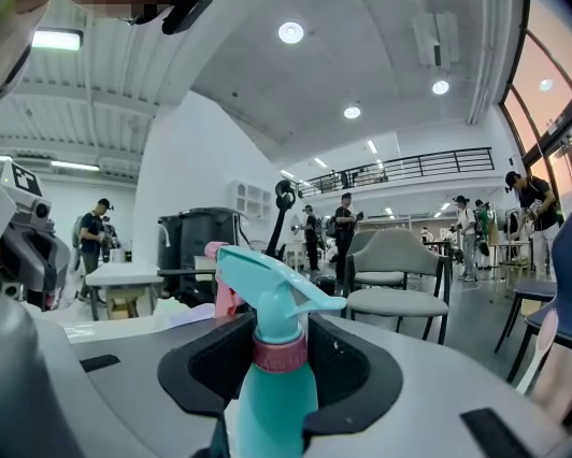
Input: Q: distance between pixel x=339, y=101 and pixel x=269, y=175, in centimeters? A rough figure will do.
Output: Best guess: 379 centimeters.
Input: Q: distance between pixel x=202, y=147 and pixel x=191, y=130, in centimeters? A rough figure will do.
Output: Best guess: 35 centimeters.
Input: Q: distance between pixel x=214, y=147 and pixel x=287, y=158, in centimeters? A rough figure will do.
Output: Best guess: 517 centimeters.
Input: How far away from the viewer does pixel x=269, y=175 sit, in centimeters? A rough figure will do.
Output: About 400 centimeters.
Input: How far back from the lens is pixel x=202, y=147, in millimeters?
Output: It's roughly 2506 millimeters from the lens.
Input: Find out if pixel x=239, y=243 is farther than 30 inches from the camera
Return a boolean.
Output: True
